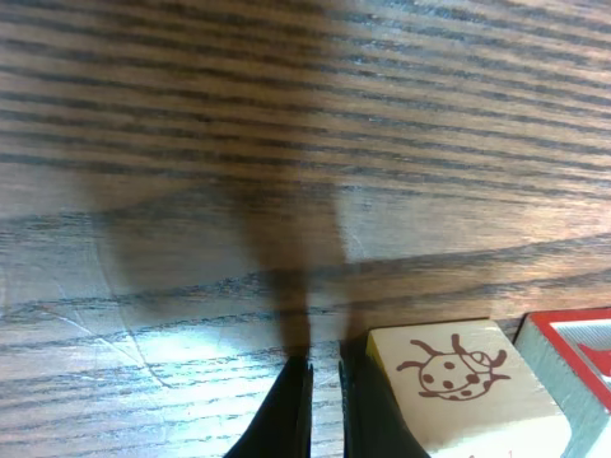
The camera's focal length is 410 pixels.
Q: Let me know the depth of the point at (260, 397). Use metres. No need to be exact.
A: 0.10 m
Q: How far does the point at (583, 332) lie from the point of view of this shot? Use metres. No need to be exact.
A: 0.09 m
Q: Please give distance of the point at (497, 337) from the point at (260, 397). Use metres. No need to be exact.
A: 0.06 m
Q: Is the point at (246, 92) more distant from the camera than 0.03 m?
A: yes
Q: Report the depth value at the point at (194, 325). Use metres. No need to be exact.
A: 0.09 m
